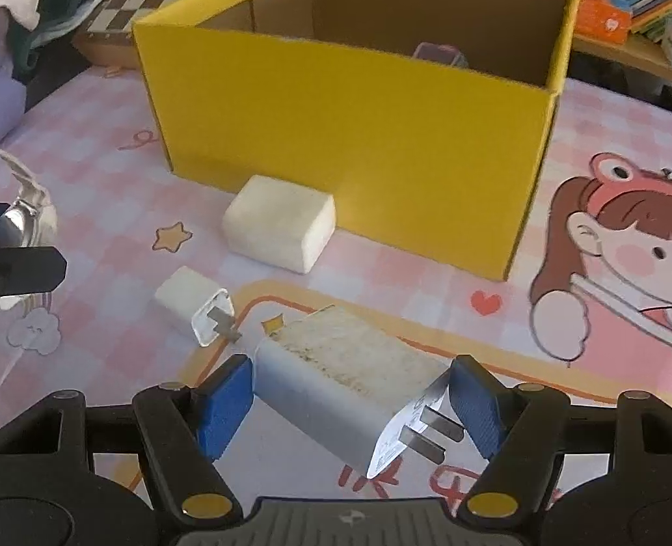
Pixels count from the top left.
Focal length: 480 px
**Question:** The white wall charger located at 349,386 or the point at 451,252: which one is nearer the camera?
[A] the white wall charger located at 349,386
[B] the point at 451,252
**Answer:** [A]

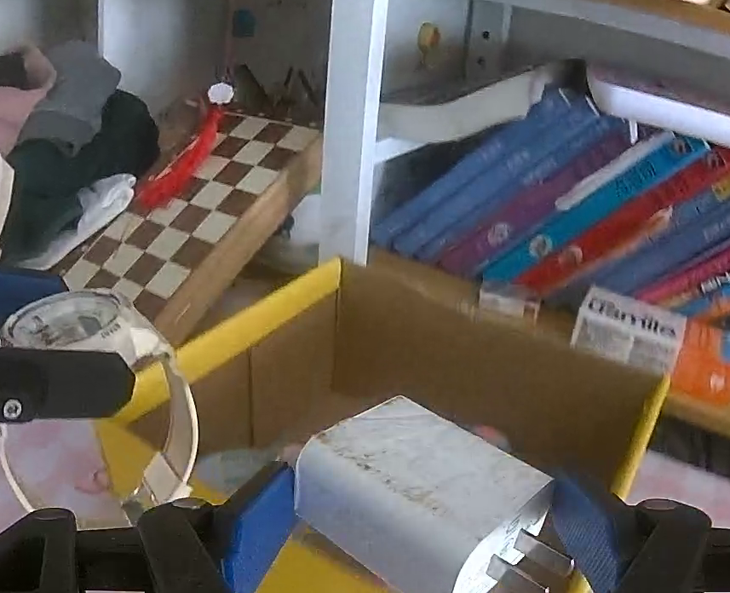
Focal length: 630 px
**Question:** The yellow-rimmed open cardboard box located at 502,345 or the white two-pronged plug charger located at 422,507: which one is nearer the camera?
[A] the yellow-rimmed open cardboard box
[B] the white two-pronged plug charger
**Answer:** [B]

